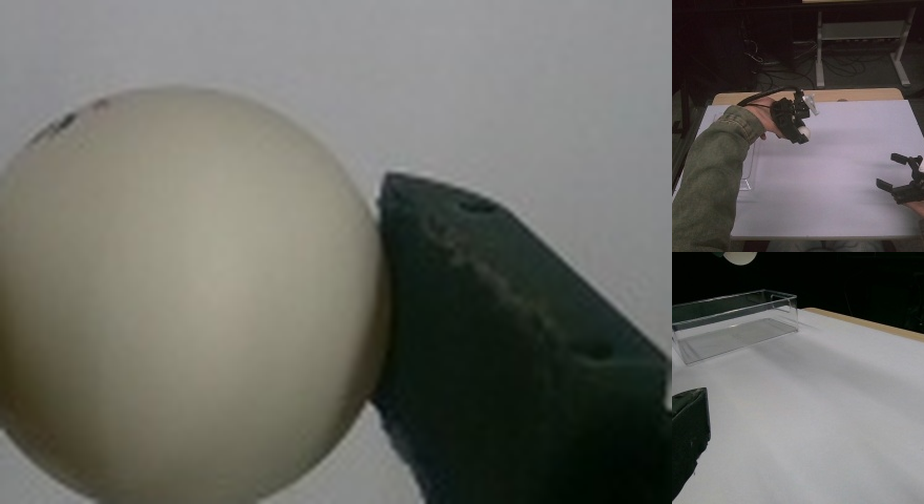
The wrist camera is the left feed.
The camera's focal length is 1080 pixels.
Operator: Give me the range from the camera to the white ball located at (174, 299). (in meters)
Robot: 0.079 m
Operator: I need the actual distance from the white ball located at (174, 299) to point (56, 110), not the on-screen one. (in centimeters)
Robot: 21.5 cm
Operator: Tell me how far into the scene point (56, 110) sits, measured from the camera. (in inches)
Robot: 11.0 in
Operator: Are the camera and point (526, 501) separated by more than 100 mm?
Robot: no
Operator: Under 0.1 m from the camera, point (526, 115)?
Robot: no
